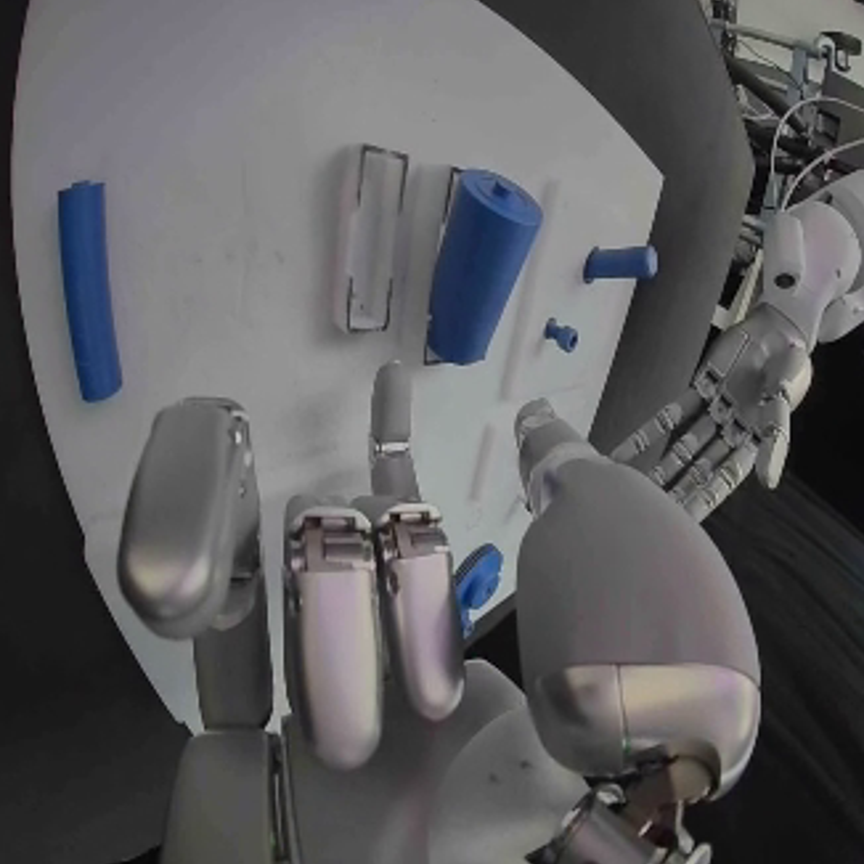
estimated width of the cylinder near (481, 263): 33 mm
